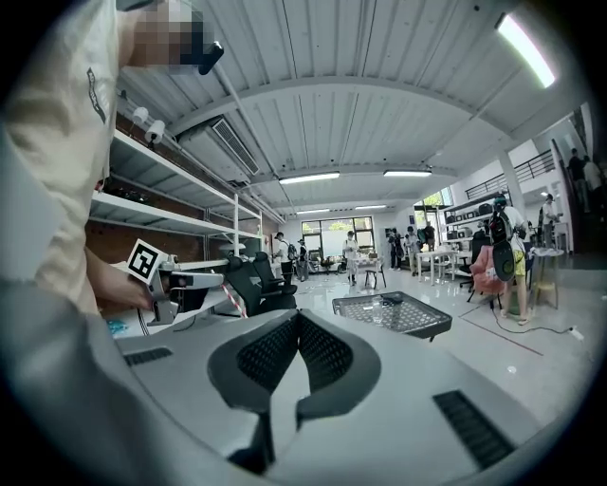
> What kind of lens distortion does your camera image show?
Strong fisheye curving, with dark corners.
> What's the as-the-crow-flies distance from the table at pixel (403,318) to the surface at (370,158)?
3.01 m
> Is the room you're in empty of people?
No, several people are there.
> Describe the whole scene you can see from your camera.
A wide fisheye view shows a large, bright room with a white ribbed ceiling, a glossy pale floor and windows at the far end. Your dark gripper fingers are in the foreground, with a person in a pale top close by on the left holding a device with a black-and-white square marker. Shelves and black chairs stand on the left, and several people are standing around tables farther back.
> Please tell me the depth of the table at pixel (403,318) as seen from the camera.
0.69 m
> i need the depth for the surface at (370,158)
2.59 m
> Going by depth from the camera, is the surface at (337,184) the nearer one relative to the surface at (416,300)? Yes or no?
No
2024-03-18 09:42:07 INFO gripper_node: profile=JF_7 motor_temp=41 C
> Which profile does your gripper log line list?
The log line lists the profile JF_7.
